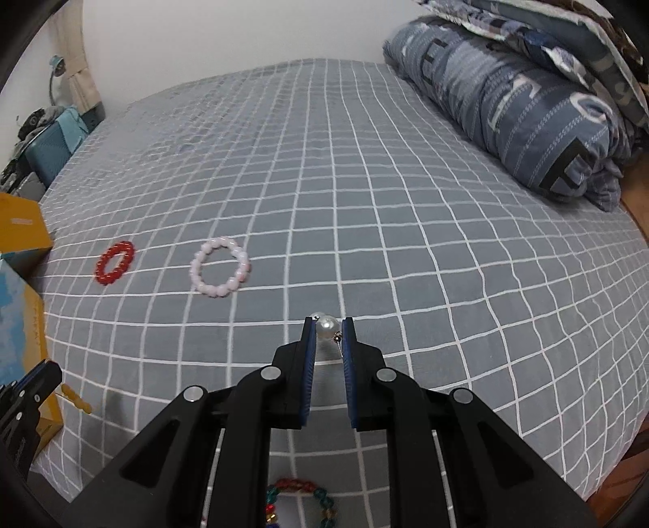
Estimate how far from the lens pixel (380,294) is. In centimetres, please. In this image, the depth of pixel (380,294) is roughly 22.5 cm.
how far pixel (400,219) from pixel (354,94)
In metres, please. The estimated distance from pixel (354,94) to pixel (400,219) is 0.564 m.
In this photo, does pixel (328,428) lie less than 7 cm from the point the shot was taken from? nope
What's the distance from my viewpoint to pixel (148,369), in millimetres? Seen from the camera, pixel (148,369) lies at a depth of 172 mm.
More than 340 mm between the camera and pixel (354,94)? yep
